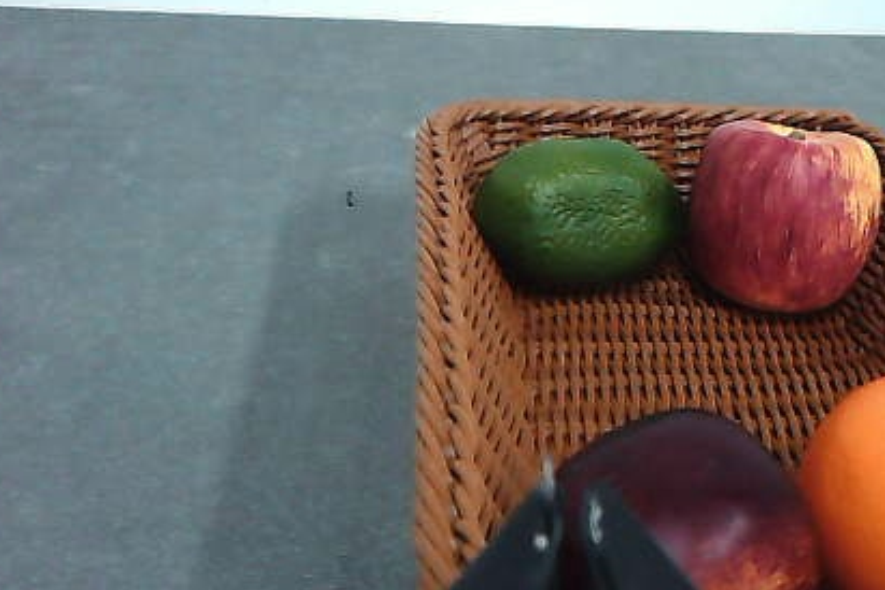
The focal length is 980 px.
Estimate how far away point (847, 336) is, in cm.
37.5
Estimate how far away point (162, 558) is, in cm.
27.2
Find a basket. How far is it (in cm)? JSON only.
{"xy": [526, 373], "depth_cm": 34.0}
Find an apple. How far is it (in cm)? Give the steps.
Position in the image: (784, 197)
Edges: (689, 206), (877, 230)
Size in pixels = √((877 - 689)² + (230 - 206)²) = 190 px
Actual size ≈ 6.9 cm
Distance from the camera = focal length · actual size / size in pixels = 980 · 6.9 / 190 = 35.6 cm
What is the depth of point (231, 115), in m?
0.538
